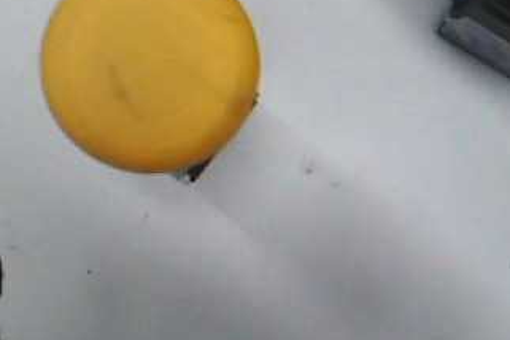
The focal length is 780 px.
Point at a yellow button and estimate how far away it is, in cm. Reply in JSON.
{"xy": [148, 51], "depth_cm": 13.5}
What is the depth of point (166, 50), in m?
0.14
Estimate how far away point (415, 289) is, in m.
0.21
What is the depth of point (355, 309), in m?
0.21
